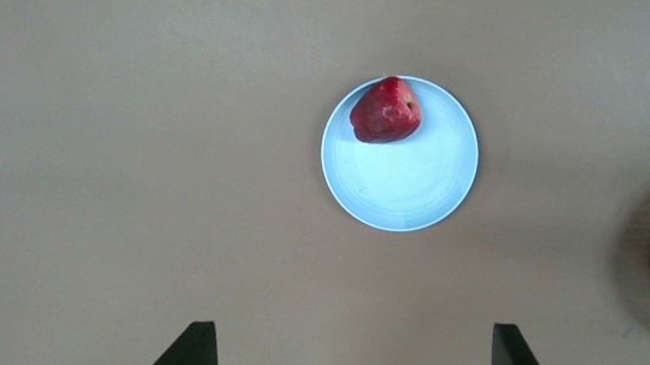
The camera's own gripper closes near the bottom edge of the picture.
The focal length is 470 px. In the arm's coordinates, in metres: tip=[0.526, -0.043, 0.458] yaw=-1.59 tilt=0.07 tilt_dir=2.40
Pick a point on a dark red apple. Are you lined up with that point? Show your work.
Dark red apple: pixel (386, 111)
Spot straight below the gripper: (393, 172)
Error right in the image ~ -0.004 m
Error up in the image ~ 0.081 m
Image right, in the arm's axes = (cos(yaw), sin(yaw)) = (cos(-1.59), sin(-1.59)) = (-0.019, -1.000)
Image up, in the arm's axes = (-sin(yaw), cos(yaw)) = (1.000, -0.019)
Move = error right * image right + error up * image up = -0.004 * (-0.019, -1.000) + 0.081 * (1.000, -0.019) = (0.081, 0.002) m
Target = tip + move = (0.526, -0.043) + (0.081, 0.002) = (0.607, -0.041) m
Distance to move = sqrt(0.081**2 + 0.002**2) = 0.081 m
Lined up (within 0.02 m)? 0.081 >= 0.02, so no
